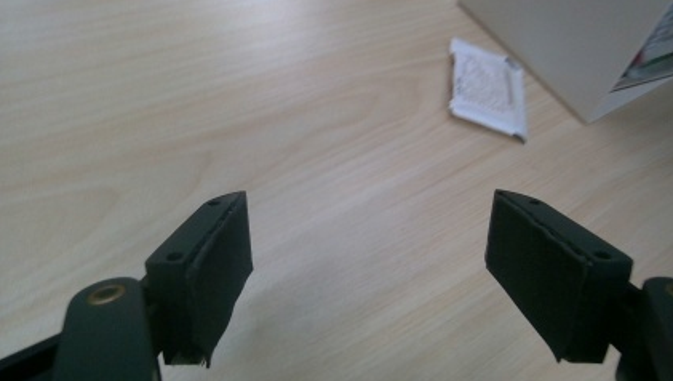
Is the spot at pixel [15, 165] set back farther from the camera than the sachet @ [486, 88]?
No
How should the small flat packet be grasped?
Gently, by its opposite edges
I'd like the distance from the camera to the point @ [555, 47]. Measure in millimeters.
About 204 millimetres
the depth at the spot at pixel [469, 175]? Measure in millimeters.
About 181 millimetres
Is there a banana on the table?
No, there is no banana in view.
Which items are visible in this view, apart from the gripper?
Small packet, pale box-like object, wooden surface
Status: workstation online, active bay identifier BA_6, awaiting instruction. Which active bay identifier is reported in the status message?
The reported active bay identifier is BA_6.
